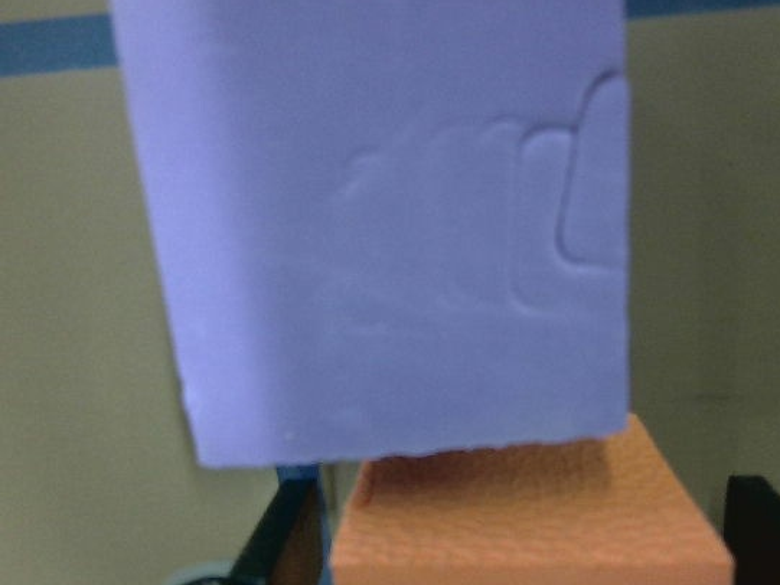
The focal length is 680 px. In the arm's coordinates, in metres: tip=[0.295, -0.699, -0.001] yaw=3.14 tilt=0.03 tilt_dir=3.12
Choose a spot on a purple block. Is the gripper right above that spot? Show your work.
Purple block: at (390, 216)
Going straight down, the gripper lands at: (522, 492)
Gap right in the image ≈ -0.021 m
Gap up in the image ≈ 0.067 m
Image right, in the arm's axes = (cos(yaw), sin(yaw)) = (cos(3.14), sin(3.14)) = (-1.000, 0.002)
Image up, in the arm's axes = (-sin(yaw), cos(yaw)) = (-0.002, -1.000)
Move = gap right × image right + gap up × image up = -0.021 × (-1.000, 0.002) + 0.067 × (-0.002, -1.000) = (0.021, -0.067) m
New position = tip + move = (0.295, -0.699) + (0.021, -0.067) = (0.316, -0.766) m
Distance to move = √(0.021² + (-0.067)²) = 0.070 m
Lined up (within 0.02 m)? 0.070 ≥ 0.02, so no
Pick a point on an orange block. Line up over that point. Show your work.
Orange block: at (526, 561)
Going straight down, the gripper lands at: (522, 492)
Gap right in the image ≈ -0.004 m
Gap up in the image ≈ 0.018 m, after correcting for the viewing angle (in raw pixels, the point is below the landing spot)
Image right, in the arm's axes = (cos(yaw), sin(yaw)) = (cos(3.14), sin(3.14)) = (-1.000, 0.002)
Image up, in the arm's axes = (-sin(yaw), cos(yaw)) = (-0.002, -1.000)
Move = gap right × image right + gap up × image up = -0.004 × (-1.000, 0.002) + 0.018 × (-0.002, -1.000) = (0.004, -0.018) m
New position = tip + move = (0.295, -0.699) + (0.004, -0.018) = (0.299, -0.717) m
Distance to move = √(0.004² + (-0.018)²) = 0.018 m
Lined up before the move (within 0.02 m)? 0.018 < 0.02, so yes
